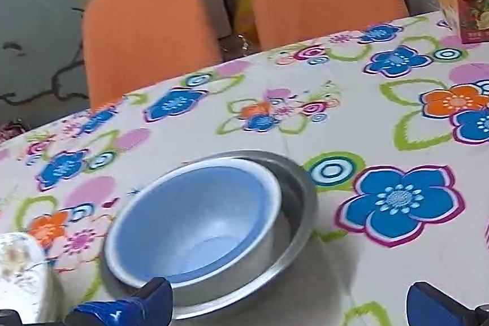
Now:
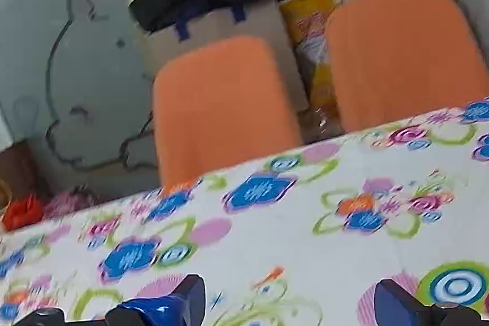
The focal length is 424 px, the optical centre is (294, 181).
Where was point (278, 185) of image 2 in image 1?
[191, 97]
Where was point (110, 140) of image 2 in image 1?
[42, 74]
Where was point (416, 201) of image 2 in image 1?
[307, 106]
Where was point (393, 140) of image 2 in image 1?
[296, 58]
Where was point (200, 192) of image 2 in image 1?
[124, 108]
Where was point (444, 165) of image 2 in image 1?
[336, 77]
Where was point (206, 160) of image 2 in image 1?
[130, 81]
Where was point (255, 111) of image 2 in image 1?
[179, 37]
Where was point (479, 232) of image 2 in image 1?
[356, 129]
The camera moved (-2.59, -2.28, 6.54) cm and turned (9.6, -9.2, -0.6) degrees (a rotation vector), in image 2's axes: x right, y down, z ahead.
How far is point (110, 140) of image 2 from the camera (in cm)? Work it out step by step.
Same point in image 1: (42, 74)
Lens distortion: too large to triangulate
Estimated depth ≈ 161.0 cm
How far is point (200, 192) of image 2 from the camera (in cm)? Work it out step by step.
Same point in image 1: (124, 108)
Lens distortion: too large to triangulate
Estimated depth ≈ 54.9 cm
